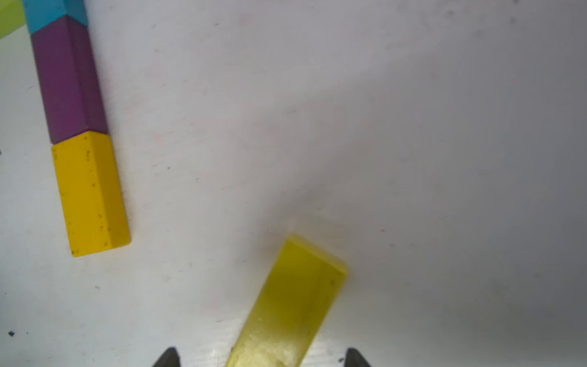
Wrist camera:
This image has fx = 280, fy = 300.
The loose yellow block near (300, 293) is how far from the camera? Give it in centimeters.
11.8 centimeters
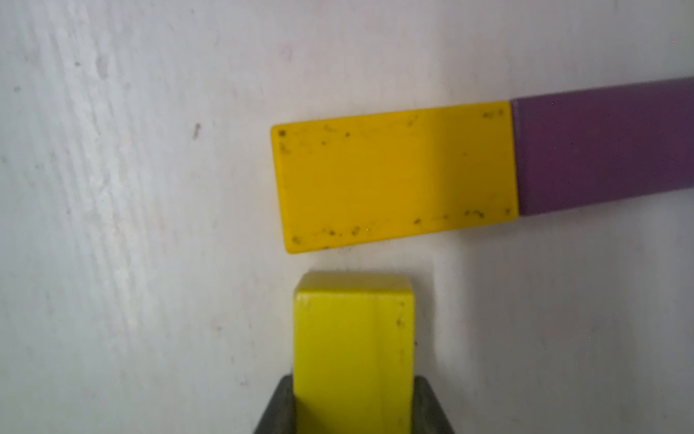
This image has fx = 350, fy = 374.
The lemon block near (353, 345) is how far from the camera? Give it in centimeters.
8.4 centimeters
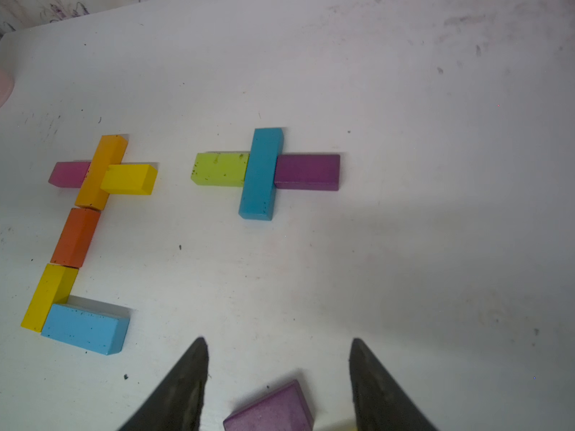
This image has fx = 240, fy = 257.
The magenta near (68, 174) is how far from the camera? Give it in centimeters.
28.8 centimeters
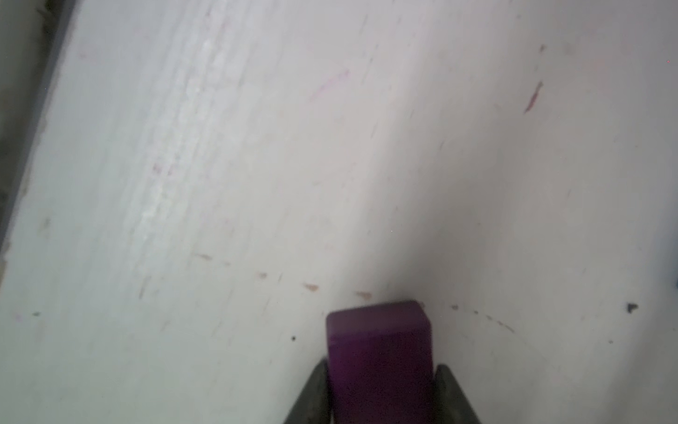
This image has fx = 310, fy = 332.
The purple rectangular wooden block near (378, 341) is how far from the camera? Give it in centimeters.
8.2 centimeters
